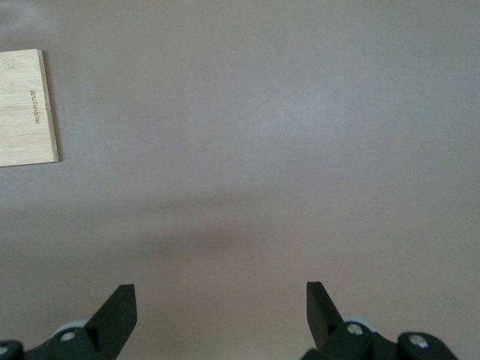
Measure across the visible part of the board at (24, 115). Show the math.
Real size ≈ 24.0 cm
Edges: (19, 51), (29, 164)
Size in the image = √((29 - 19)² + (164 - 51)²) = 113 px
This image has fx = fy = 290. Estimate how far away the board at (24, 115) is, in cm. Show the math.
Distance = focal length × real size / size in the image = 290 × 24.0 / 113 = 61.6 cm
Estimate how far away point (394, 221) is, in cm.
62.5
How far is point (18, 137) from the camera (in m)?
0.631
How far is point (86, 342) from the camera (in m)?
0.100
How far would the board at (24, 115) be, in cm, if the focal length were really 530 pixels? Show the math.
Distance = focal length × real size / size in the image = 530 × 24.0 / 113 = 112.6 cm
